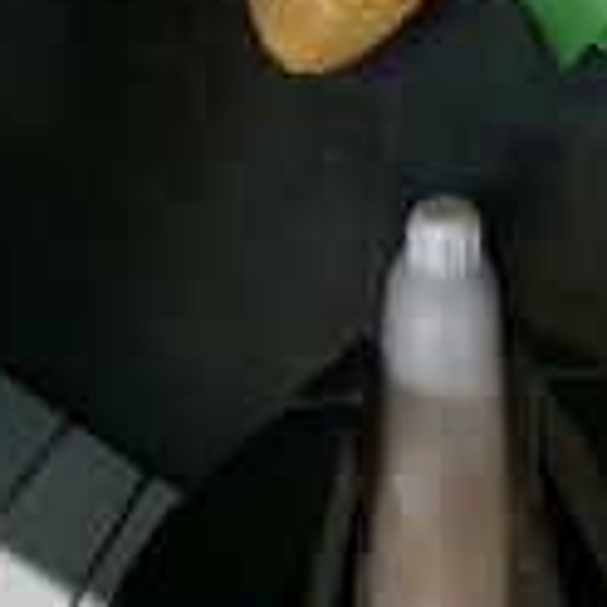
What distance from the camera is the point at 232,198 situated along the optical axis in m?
0.175

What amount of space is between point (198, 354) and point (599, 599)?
0.358 feet

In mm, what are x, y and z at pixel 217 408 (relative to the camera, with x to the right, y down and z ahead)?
(-20, 19, 194)

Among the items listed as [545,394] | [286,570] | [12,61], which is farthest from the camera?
[12,61]

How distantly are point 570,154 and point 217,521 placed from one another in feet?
0.322

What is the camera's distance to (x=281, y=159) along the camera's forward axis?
0.169m

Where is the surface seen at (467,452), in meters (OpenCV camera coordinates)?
(0.027, 0.018, 0.123)

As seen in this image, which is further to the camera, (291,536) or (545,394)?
(545,394)

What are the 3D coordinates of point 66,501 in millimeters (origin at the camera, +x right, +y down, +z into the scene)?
(-56, 35, 191)

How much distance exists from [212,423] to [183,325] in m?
0.020

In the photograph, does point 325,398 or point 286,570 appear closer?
point 286,570

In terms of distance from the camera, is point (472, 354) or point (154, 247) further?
point (154, 247)

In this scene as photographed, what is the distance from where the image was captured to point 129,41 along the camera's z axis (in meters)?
0.171

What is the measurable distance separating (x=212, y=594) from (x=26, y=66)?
131 mm

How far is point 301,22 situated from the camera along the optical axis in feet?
0.416

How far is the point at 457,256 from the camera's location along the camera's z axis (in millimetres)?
122

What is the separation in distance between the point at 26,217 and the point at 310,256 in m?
0.070

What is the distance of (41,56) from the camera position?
178 mm

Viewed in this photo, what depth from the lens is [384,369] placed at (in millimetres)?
129

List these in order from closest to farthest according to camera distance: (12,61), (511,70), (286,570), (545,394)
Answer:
(286,570) < (545,394) < (511,70) < (12,61)

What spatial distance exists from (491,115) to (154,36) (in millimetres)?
73

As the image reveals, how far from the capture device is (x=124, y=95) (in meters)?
0.175

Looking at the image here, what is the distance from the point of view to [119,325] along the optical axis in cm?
19.4
